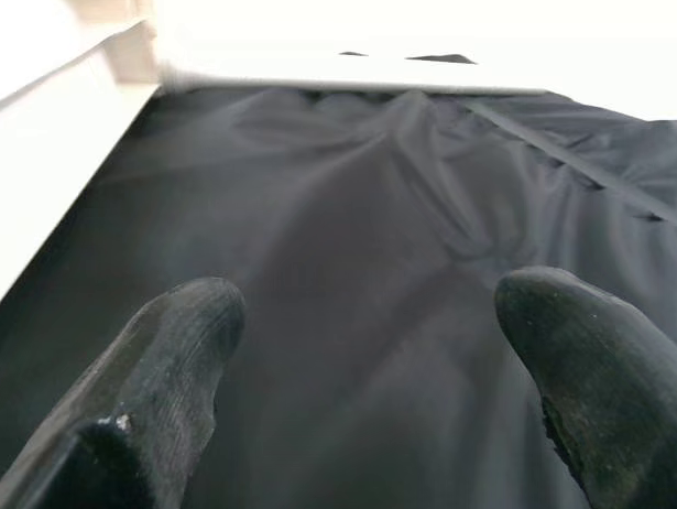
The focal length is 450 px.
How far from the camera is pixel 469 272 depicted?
0.658ft

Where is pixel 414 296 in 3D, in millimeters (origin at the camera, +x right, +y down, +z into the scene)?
(31, 17, 181)

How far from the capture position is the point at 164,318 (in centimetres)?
7.3

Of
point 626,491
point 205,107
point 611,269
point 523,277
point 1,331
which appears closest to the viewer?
point 626,491

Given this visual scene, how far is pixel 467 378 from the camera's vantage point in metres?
0.15

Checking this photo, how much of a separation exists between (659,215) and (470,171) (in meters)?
0.11

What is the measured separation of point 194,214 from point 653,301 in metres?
0.22

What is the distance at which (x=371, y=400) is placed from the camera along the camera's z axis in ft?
0.45

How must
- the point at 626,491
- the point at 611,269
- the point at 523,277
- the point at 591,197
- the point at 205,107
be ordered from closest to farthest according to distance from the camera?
the point at 626,491 → the point at 523,277 → the point at 611,269 → the point at 591,197 → the point at 205,107

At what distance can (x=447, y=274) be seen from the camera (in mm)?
198

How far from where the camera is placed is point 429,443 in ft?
0.42

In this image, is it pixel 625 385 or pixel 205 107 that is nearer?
pixel 625 385

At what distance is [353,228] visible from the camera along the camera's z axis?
220mm

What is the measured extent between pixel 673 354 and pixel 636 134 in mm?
376

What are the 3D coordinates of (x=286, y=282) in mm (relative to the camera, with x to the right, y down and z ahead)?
(-21, 11, 179)

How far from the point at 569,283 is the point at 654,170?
303 mm

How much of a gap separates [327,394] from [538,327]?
0.07 metres

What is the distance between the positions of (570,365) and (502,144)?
29.9cm

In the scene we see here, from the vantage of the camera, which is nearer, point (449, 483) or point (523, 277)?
point (523, 277)

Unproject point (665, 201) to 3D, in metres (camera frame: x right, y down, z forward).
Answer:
(0.205, -0.034, 0.280)

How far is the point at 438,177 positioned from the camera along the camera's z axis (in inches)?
11.08

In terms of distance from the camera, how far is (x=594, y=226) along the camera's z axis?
0.25m

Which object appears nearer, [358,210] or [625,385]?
[625,385]
